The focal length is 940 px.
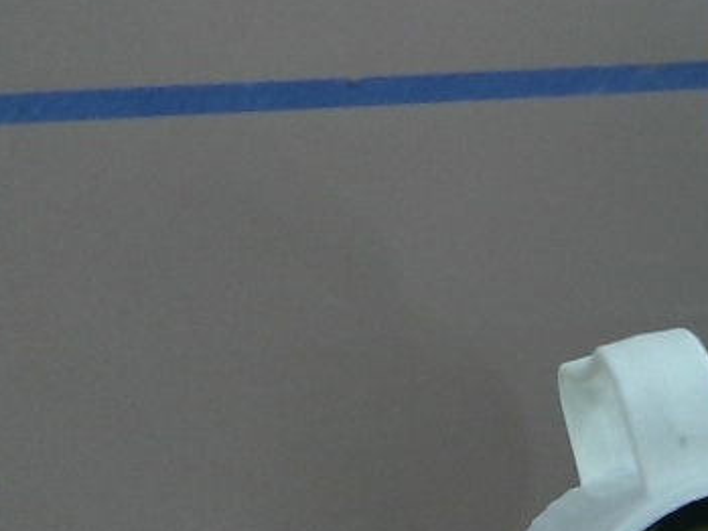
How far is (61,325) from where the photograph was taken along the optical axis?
30.1 cm

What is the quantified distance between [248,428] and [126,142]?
97 mm

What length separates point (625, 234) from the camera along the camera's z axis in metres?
0.305

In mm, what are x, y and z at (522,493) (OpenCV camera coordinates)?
(53, 73, 299)

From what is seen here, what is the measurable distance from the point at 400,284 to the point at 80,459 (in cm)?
10.9

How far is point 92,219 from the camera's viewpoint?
30.3 centimetres

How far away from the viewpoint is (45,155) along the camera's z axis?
30.5 cm

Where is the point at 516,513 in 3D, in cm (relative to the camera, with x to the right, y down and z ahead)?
(5.1, 7.9, 29.9)

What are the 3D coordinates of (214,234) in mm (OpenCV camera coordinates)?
(-43, -10, 304)

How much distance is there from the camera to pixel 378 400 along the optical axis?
300 millimetres

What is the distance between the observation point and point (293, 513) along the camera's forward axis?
0.298 m

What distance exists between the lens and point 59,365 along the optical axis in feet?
0.984

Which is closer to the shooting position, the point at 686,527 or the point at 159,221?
the point at 686,527

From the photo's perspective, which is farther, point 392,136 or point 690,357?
point 392,136

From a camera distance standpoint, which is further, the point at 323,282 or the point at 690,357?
the point at 323,282

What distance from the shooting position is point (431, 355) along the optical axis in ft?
0.989

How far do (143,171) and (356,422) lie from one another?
0.338 feet

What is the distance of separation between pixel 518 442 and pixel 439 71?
12.4cm

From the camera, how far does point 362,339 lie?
0.302 m

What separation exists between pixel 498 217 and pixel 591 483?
12.6 cm

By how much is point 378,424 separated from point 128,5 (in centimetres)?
15.5
